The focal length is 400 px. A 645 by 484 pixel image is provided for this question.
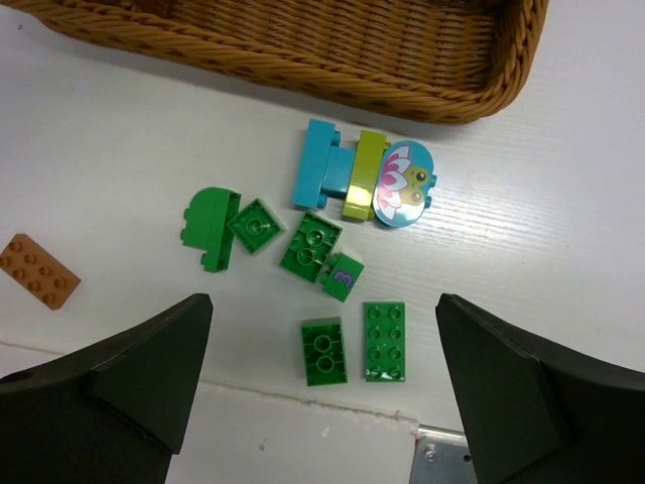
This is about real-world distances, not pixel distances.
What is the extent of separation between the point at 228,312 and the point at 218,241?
6.6 cm

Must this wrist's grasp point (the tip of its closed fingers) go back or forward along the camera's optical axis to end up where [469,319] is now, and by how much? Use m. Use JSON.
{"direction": "back", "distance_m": 0.031}

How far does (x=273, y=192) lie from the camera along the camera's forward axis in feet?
1.052

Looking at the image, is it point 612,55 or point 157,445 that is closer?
point 157,445

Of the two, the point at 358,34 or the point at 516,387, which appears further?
the point at 358,34

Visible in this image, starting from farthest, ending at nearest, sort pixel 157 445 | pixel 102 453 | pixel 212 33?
pixel 212 33, pixel 157 445, pixel 102 453

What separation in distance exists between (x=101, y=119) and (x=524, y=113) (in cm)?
34.3

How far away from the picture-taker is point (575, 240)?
31.2cm

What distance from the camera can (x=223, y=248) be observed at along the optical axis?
0.304 meters

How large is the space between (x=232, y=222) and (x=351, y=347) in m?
0.137

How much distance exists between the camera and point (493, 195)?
0.314 meters

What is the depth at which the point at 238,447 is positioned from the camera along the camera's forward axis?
32.1cm

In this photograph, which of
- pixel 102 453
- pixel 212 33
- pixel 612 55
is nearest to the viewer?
pixel 102 453

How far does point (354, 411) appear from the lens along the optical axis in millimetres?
318

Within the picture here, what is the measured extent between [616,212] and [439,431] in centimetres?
22.4

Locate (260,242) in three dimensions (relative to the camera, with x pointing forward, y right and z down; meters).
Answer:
(0.306, -0.053, -0.003)

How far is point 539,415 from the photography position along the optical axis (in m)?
0.079

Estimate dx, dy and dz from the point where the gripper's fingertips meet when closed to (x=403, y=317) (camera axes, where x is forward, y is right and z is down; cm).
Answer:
(16.2, 6.1, 3.3)

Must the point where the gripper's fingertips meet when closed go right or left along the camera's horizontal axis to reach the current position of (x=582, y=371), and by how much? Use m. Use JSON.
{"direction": "right", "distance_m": 0.052}

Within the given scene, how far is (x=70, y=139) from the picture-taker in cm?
32.6

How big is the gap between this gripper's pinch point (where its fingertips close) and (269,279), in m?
0.180

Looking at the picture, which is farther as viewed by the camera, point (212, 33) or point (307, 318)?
point (307, 318)

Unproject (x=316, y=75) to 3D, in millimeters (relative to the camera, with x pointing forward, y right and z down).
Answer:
(260, -8, -113)

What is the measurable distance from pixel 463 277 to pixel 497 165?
0.305 ft

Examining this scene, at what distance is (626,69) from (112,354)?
39.2 centimetres

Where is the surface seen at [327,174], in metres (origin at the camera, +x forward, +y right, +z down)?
(0.288, -0.002, -0.052)

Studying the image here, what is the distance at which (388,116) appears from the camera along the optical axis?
31.5 cm
